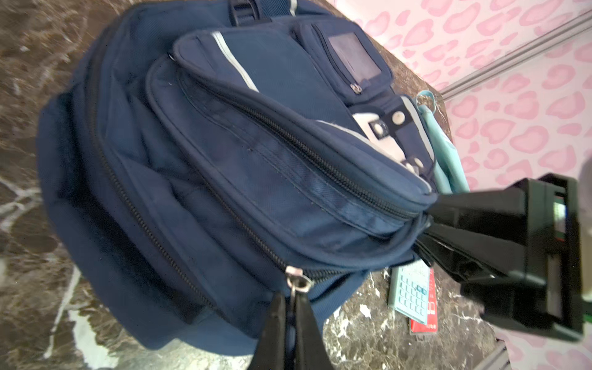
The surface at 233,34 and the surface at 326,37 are 144 millimetres apart.
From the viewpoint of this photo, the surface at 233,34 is 199 millimetres away.
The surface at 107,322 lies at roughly 157 millimetres from the camera.
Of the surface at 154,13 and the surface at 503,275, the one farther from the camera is the surface at 154,13.
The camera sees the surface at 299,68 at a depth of 235 millimetres.
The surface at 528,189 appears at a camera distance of 144 millimetres.
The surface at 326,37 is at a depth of 284 millimetres.
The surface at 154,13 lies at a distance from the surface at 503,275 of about 307 millimetres.
